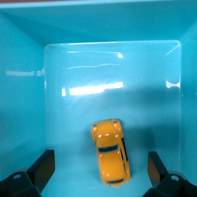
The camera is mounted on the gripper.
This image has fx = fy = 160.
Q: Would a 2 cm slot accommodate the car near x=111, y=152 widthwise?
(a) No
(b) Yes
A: (a) No
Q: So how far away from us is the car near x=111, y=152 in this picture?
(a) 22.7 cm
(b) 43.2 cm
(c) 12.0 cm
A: (a) 22.7 cm
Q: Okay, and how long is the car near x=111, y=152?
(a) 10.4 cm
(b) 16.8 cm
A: (a) 10.4 cm
